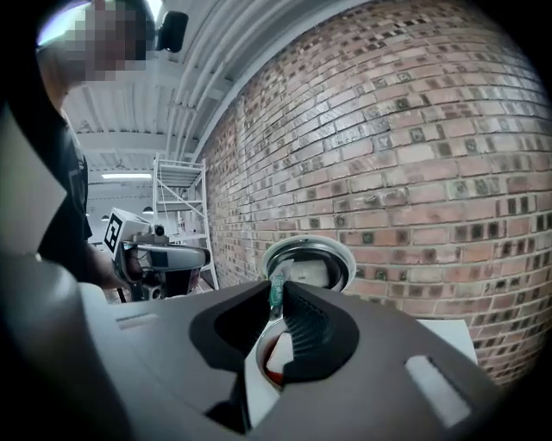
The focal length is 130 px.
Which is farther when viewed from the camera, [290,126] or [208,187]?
[208,187]

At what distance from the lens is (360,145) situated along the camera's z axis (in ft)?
1.192

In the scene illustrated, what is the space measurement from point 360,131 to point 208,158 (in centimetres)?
175.2

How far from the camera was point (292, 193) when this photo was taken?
58.8cm

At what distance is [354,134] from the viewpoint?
0.368 meters

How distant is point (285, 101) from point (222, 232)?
119.0cm

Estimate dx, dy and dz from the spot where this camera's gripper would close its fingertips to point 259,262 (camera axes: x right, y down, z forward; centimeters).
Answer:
(-11.5, 22.4, 71.2)

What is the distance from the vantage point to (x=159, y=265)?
12.4 cm

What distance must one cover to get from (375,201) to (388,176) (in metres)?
0.088

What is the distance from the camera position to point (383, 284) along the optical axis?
335mm

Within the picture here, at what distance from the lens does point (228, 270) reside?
123.5 centimetres

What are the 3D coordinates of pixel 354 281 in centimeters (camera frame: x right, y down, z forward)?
(27.8, 22.5, 41.0)

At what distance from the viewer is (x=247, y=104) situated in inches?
31.89

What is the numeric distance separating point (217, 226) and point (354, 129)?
1.384 metres

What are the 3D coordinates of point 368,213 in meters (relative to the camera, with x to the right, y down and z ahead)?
(0.293, -0.021, 0.370)

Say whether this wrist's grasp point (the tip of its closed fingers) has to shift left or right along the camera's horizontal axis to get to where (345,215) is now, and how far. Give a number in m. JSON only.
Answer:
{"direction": "right", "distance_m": 0.244}

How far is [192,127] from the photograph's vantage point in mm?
1991

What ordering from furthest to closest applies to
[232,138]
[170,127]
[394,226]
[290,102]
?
1. [170,127]
2. [232,138]
3. [290,102]
4. [394,226]

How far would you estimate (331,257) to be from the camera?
15.2 centimetres

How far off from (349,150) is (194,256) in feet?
1.708

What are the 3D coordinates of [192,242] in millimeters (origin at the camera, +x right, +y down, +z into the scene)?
(-1636, 438, 2227)

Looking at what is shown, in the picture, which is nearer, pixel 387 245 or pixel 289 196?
pixel 387 245

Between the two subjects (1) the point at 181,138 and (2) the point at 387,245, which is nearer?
(2) the point at 387,245

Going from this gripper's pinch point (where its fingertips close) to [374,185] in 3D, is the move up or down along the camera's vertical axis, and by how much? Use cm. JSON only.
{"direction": "up", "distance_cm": 16.1}

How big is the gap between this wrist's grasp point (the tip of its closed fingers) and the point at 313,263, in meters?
0.070

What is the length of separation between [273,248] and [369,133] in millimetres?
481

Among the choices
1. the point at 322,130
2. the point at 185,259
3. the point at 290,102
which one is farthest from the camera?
the point at 290,102
